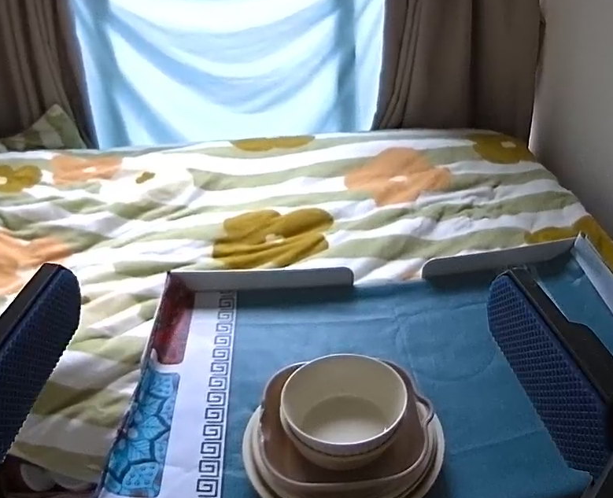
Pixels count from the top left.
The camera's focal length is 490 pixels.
How much farther from the viewer is the point at <160, 381> than the cream bowl seen at <343, 411>? Answer in a sentence.
The point at <160, 381> sits deeper in the scene than the cream bowl seen at <343, 411>, by 9.9 cm.
Is it the blue cloth seen at <364, 326> or the flowered quilt seen at <206, 217> that's farther from the camera? Answer in a sentence.
When the blue cloth seen at <364, 326> and the flowered quilt seen at <206, 217> are compared by camera distance, the farther is the flowered quilt.
Determine whether the point at <269, 242> or the point at <372, 64> is closer to the camera. Answer in a sentence.
Looking at the point at <269, 242> and the point at <372, 64>, the camera sits closer to the point at <269, 242>.
I want to know how far the point at <382, 175> is from the camera. Answer in a sentence.
Measured from the camera, the point at <382, 175> is 133.1 cm away.
Does the point at <429, 463> lie farther from the camera than the point at <385, 239>? (Y/N)
N.
